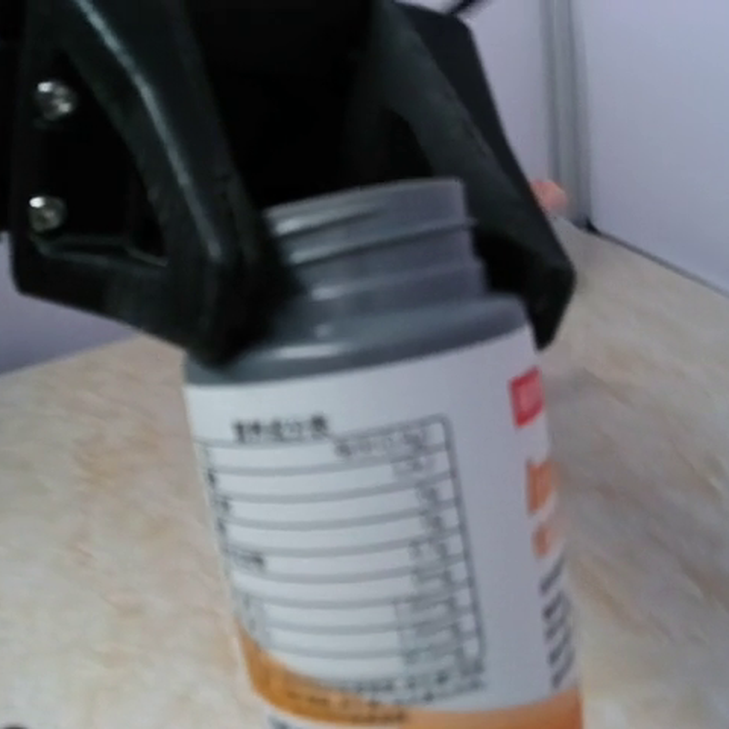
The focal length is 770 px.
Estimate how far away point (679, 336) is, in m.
0.630
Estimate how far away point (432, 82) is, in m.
0.131
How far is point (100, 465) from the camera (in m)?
0.554
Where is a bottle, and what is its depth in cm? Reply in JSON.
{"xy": [372, 444], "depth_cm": 8.8}
